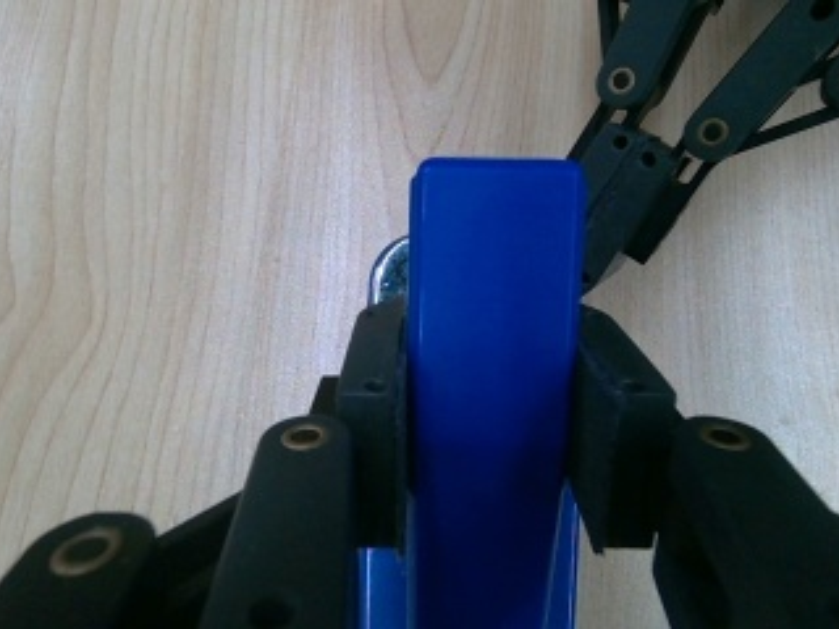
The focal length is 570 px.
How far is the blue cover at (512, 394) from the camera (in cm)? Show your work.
Real size ≈ 2.0 cm
Edge pixels: (413, 392), (568, 396)
Apparent size = √((568 - 413)² + (396 - 392)²) = 155 px
Distance = focal length · real size / apparent size = 570 · 2.0 / 155 = 7.4 cm
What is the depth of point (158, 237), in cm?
17.0
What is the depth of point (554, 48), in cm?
17.9
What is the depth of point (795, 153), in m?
0.17
